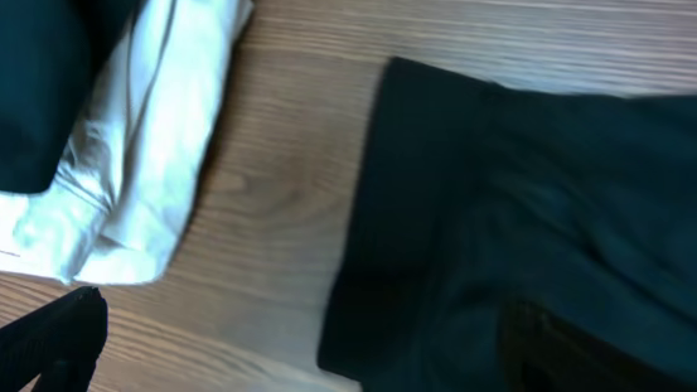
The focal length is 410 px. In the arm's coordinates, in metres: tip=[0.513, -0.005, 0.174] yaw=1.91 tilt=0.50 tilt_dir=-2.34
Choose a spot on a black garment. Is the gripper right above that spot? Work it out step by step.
Black garment: pixel (531, 196)
Spot straight below the gripper: (365, 215)
Offset right in the picture ≈ 0.097 m
Offset up in the picture ≈ 0.016 m
Picture right, in the arm's axes = (cos(yaw), sin(yaw)) = (cos(1.91), sin(1.91)) = (-0.333, 0.943)
Picture up, in the arm's axes = (-sin(yaw), cos(yaw)) = (-0.943, -0.333)
Move = offset right × picture right + offset up × picture up = 0.097 × (-0.333, 0.943) + 0.016 × (-0.943, -0.333) = (-0.047, 0.086) m
New position = tip + move = (0.513, -0.005) + (-0.047, 0.086) = (0.466, 0.081) m
Distance to move = √((-0.047)² + 0.086²) = 0.098 m
Lined up (within 0.02 m)? 0.098 ≥ 0.02, so no
